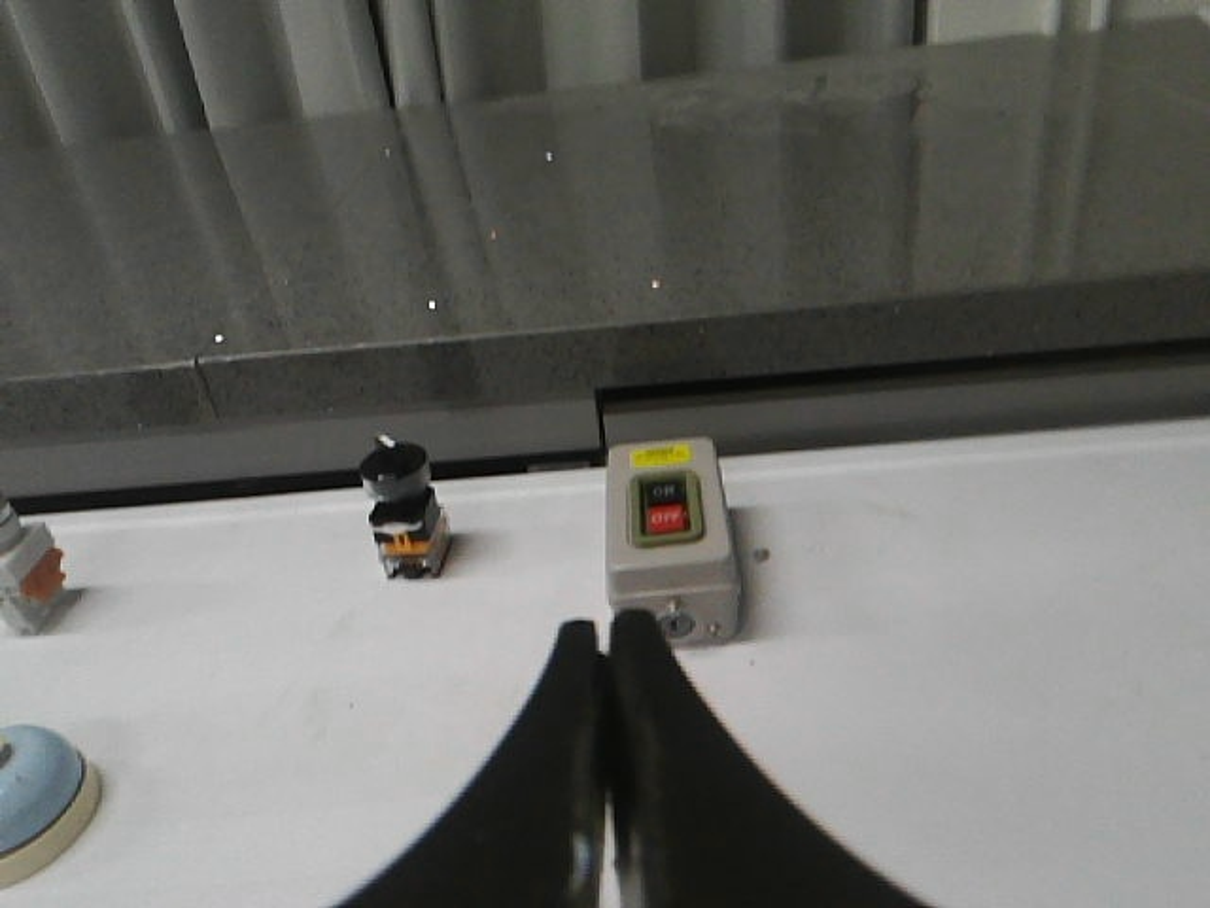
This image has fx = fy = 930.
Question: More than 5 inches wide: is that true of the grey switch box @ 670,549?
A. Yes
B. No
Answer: B

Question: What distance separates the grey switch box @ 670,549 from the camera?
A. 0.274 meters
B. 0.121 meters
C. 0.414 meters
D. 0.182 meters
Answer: C

